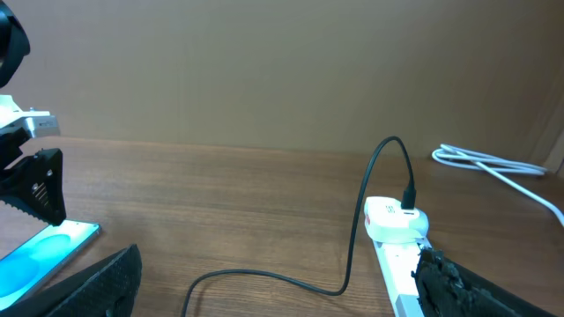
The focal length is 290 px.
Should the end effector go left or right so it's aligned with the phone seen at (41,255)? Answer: Left
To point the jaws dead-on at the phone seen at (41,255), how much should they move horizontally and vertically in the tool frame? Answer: Left: 0.273 meters, then down: 0.166 meters
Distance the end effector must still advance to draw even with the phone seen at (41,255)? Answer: 0.174 meters
